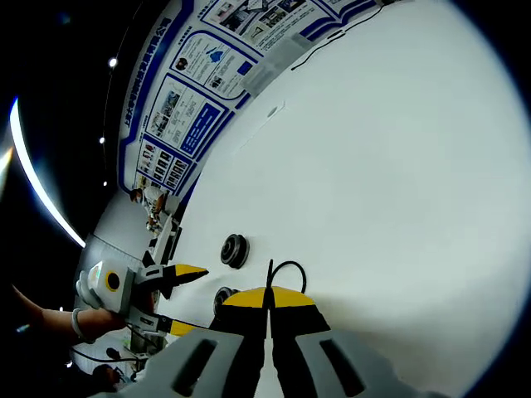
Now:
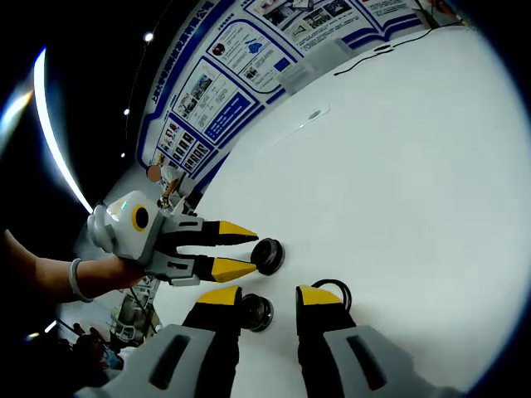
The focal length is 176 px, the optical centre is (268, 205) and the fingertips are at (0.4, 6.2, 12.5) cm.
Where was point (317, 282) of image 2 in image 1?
[277, 266]
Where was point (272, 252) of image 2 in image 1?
[235, 246]
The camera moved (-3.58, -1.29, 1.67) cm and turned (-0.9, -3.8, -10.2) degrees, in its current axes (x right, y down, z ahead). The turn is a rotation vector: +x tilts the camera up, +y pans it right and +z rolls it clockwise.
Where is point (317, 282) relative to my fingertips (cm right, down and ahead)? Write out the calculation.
Match in image 1: (277, 266)
Lens distortion: too large to triangulate
Depth ~ 14.5 cm
Right of the camera ~ 4.4 cm
Down from the camera ~ 7.0 cm
From the fingertips = (right, down, depth) - fingertips = (4.4, 7.0, 14.5) - (0.4, 6.2, 12.5) = (4.0, 0.8, 2.0) cm
Between the fingers? no
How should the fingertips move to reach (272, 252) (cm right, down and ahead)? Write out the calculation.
Match in image 1: (235, 246)
Lens distortion: small
Without the rotation = (235, 246) rotated by (0.9, 3.8, 10.2) degrees = (241, 237)
Disparity in x = 241 - 272 = -31 px
Pixels from centre = 241 - 268 = -27 px
Depth = (focal length * move right - pixels from centre * move ahead) / disparity = (176 * (-3.58) - (-27) * 1.67) / (-31) = (-630.08 - (-45.09)) / (-31) = -584.99 / (-31) = 18.9 cm
Right of the camera ~ 0.4 cm
Down from the camera ~ 5.2 cm
From the fingertips = (right, down, depth) - fingertips = (0.4, 5.2, 18.9) - (0.4, 6.2, 12.5) = (0.0, -1.0, 6.4) cm
Between the fingers? no
